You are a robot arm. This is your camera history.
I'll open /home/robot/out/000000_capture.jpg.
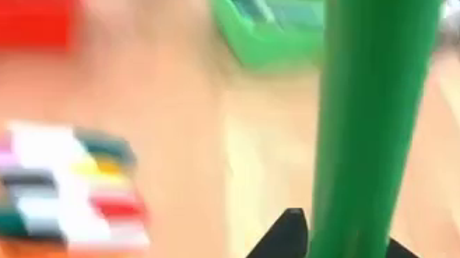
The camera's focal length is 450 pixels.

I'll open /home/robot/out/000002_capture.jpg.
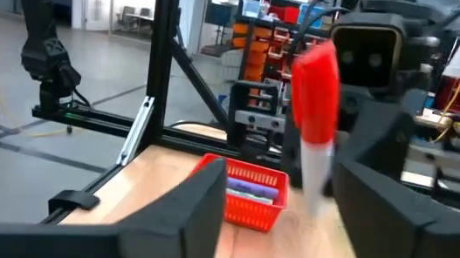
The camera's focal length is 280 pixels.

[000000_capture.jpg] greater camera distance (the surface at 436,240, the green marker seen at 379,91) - the surface at 436,240
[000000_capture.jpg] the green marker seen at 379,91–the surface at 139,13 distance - 17.9 inches
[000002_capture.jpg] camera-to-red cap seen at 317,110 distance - 4.1 inches
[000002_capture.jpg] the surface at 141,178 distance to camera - 19.9 inches
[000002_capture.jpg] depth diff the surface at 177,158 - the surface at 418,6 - 15.2 inches
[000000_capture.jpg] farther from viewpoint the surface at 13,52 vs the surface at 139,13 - the surface at 139,13
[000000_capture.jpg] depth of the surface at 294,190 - 13.8 inches
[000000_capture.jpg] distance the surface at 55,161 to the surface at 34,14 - 5.0 inches
